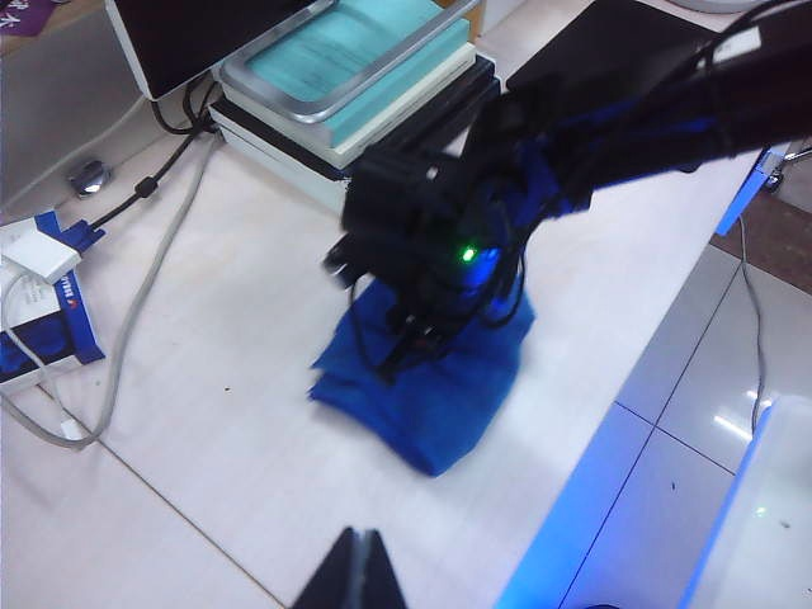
Q: Do I correct left or right to get aligned with the soft bright blue terry rag? Answer in a sentence.
A: It's right for the soft bright blue terry rag.
Q: Is the soft bright blue terry rag beyond where the jaws end up after a 200 mm advance along their pointing direction?
A: yes
